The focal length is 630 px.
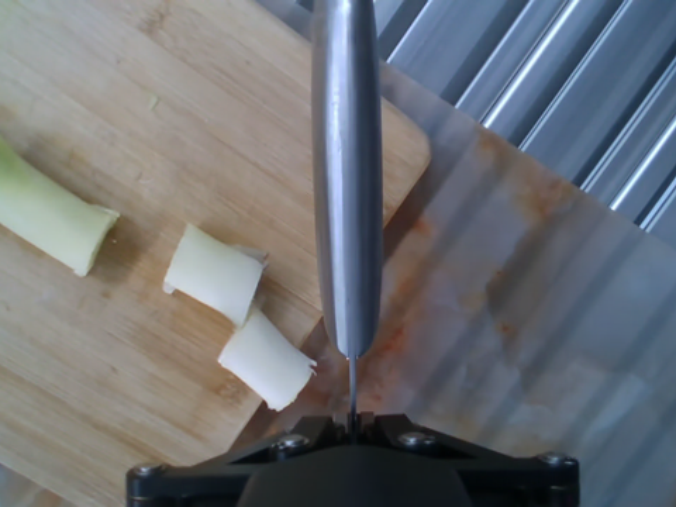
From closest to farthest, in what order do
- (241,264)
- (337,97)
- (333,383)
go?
(337,97) → (241,264) → (333,383)

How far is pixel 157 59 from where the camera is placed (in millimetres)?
278

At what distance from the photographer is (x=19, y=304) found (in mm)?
289

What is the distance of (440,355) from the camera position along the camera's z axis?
328 millimetres

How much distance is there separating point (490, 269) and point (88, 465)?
215 mm

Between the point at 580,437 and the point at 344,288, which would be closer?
the point at 344,288

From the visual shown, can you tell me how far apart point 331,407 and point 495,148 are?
155 mm

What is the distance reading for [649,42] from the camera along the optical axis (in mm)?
314

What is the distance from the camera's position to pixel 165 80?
27.9 cm

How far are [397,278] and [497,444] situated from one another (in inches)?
4.21

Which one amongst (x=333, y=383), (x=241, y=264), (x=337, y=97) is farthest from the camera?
(x=333, y=383)

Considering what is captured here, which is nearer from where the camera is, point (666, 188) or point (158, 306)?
point (158, 306)

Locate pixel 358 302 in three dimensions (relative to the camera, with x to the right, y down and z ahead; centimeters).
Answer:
(0.5, 1.1, 15.0)

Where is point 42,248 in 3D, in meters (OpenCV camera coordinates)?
(-0.124, -0.002, 0.276)

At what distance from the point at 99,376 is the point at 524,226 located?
217 mm

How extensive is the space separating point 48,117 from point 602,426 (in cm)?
31.2

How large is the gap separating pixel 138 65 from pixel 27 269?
10.2 cm

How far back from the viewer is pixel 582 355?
334mm

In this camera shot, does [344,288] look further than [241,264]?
No

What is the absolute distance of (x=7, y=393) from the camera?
0.969ft

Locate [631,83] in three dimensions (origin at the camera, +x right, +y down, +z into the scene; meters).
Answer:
(0.149, -0.086, 0.317)

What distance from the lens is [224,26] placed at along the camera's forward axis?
0.908ft

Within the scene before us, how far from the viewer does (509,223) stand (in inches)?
12.60
